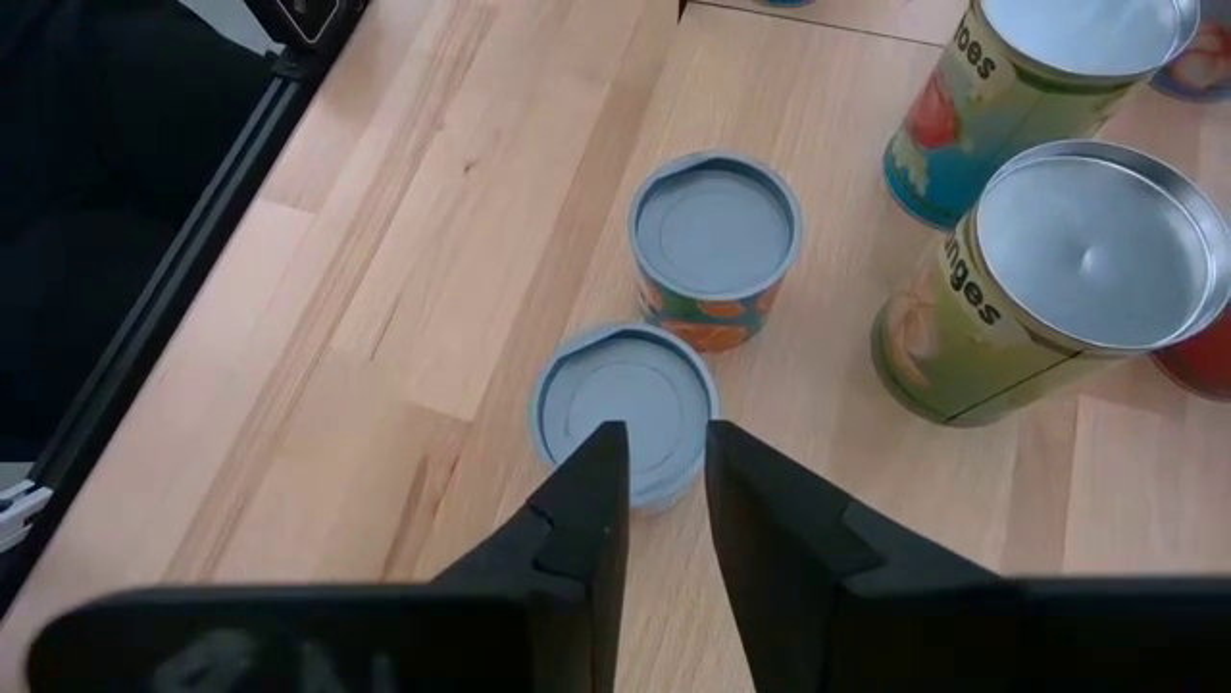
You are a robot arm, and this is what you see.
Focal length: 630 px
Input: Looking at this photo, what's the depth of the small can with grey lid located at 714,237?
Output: 242 millimetres
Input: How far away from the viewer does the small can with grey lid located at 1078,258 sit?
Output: 183 millimetres
